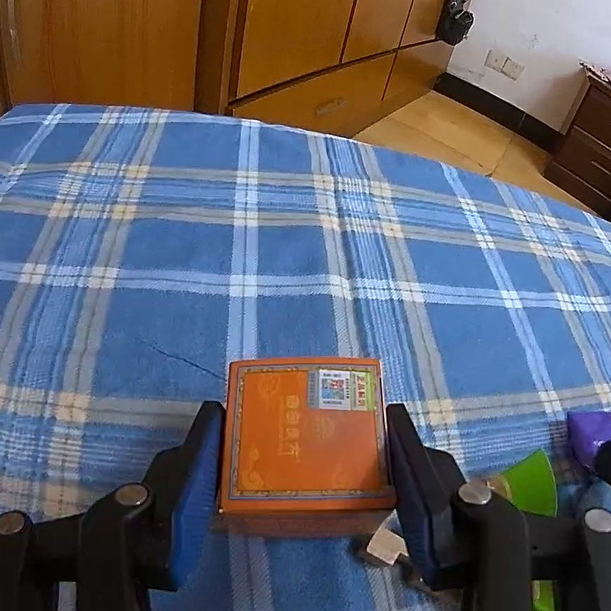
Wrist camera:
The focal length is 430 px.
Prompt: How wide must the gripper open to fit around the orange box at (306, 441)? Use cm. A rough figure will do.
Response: ~4 centimetres.

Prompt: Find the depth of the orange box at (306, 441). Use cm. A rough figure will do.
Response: ~10 centimetres.

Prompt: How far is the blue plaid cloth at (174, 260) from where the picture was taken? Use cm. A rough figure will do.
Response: ~20 centimetres.

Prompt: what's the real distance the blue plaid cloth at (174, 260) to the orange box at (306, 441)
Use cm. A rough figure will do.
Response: ~13 centimetres.

